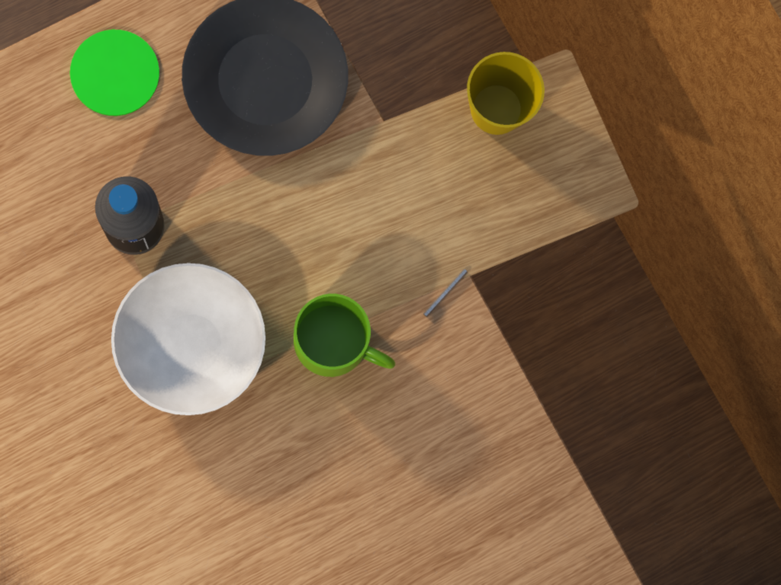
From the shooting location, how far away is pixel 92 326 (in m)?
2.044

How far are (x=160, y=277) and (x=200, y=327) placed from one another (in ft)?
0.252

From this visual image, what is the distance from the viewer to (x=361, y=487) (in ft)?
6.672

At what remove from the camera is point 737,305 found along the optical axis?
243.5 cm

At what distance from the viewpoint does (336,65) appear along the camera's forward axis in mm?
2090

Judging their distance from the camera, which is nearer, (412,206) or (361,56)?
(412,206)

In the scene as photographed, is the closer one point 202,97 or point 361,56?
point 202,97

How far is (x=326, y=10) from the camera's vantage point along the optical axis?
110.78 inches

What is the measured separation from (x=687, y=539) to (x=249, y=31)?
43.47 inches

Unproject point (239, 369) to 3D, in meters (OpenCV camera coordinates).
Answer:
(-0.170, 0.086, 2.026)

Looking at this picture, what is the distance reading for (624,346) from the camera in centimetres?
275.9

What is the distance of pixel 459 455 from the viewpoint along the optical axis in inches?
80.55

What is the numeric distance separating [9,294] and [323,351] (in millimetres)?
362

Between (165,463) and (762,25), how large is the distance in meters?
0.811

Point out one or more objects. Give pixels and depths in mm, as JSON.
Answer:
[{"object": "plate", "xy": [265, 75], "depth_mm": 2097}]

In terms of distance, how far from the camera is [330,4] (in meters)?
2.816

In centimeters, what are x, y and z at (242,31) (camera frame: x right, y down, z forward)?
(-17.3, -30.5, 210.1)
